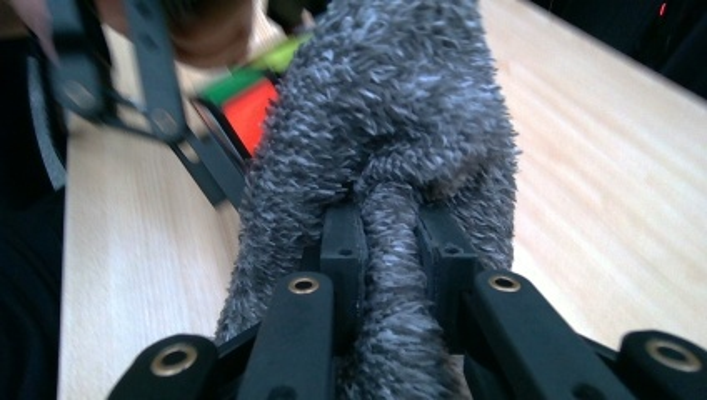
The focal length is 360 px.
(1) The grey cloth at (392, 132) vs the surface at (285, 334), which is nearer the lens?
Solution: the surface at (285, 334)
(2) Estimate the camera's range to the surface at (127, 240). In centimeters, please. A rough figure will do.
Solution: 21 cm
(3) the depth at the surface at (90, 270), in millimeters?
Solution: 199 mm
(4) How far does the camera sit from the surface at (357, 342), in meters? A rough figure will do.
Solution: 0.08 m
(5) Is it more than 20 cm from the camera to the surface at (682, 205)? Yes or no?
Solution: yes
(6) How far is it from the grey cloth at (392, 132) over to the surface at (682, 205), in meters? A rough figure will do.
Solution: 0.32 m
